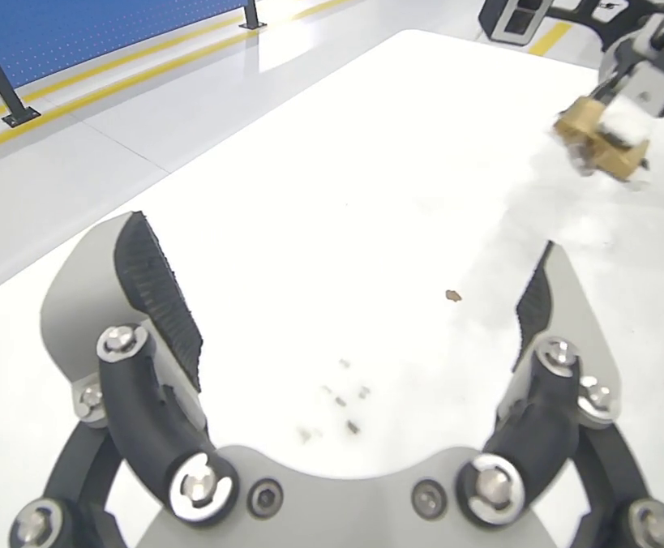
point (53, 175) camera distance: 147.9 cm.
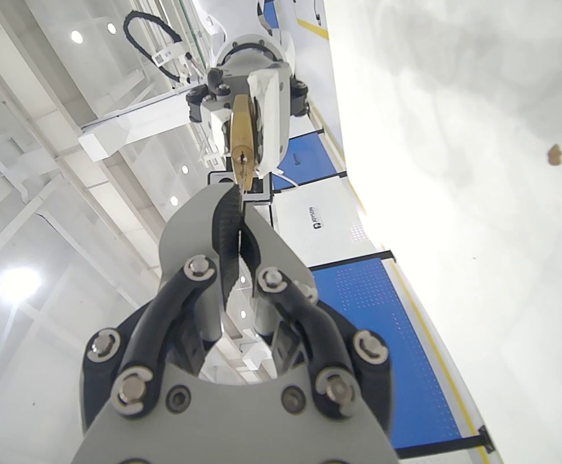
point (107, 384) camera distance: 6.3 cm.
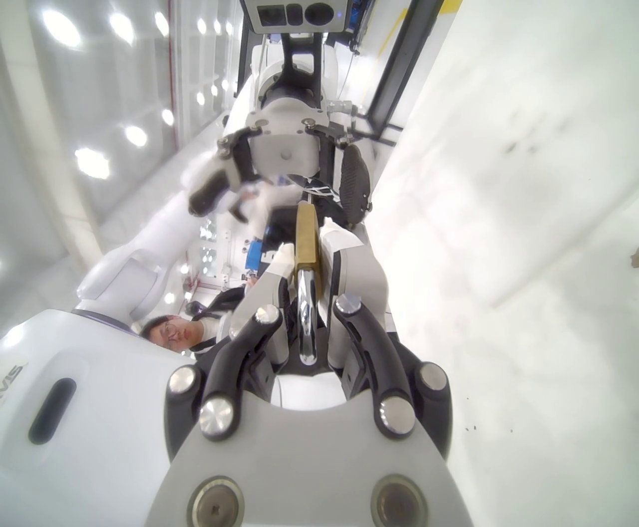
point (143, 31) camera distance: 351.0 cm.
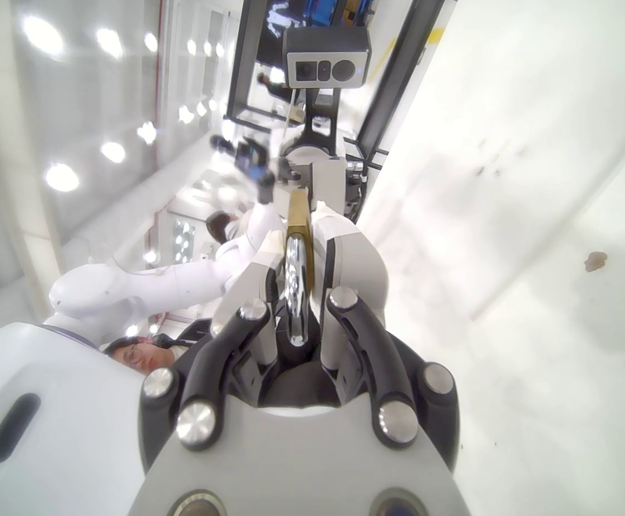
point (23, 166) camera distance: 300.4 cm.
